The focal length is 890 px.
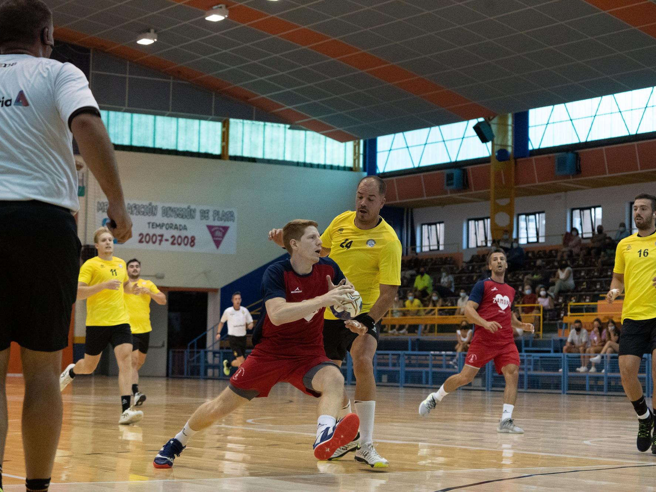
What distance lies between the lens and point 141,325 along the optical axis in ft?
43.5

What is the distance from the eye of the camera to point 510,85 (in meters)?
25.4

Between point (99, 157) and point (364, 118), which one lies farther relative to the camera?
point (364, 118)

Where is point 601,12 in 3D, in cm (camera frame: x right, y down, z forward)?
(634, -540, 2060)

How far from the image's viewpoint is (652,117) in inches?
1071

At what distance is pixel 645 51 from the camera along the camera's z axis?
22.5 meters

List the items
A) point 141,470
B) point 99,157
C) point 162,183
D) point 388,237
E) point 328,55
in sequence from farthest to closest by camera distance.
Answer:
1. point 162,183
2. point 328,55
3. point 388,237
4. point 141,470
5. point 99,157

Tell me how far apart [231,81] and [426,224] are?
10562mm

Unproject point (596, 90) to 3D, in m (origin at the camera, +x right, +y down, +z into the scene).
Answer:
(7.61, -4.40, 25.20)

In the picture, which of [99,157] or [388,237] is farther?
[388,237]

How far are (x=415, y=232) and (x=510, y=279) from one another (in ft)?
25.8

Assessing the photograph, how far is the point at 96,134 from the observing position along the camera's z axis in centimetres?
304

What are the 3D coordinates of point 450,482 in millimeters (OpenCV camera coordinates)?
(713, 1375, 5170)

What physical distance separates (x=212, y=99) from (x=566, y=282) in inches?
521

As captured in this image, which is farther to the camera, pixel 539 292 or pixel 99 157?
pixel 539 292

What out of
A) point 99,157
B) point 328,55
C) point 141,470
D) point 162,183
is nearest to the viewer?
point 99,157

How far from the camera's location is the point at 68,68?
3.22 metres

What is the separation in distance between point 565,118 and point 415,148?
600 centimetres

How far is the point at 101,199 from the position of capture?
2817 centimetres

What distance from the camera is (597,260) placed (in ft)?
87.4

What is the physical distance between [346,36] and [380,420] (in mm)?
14911

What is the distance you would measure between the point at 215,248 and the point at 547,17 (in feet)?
46.9

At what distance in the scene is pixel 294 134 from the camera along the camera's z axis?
32.5 m
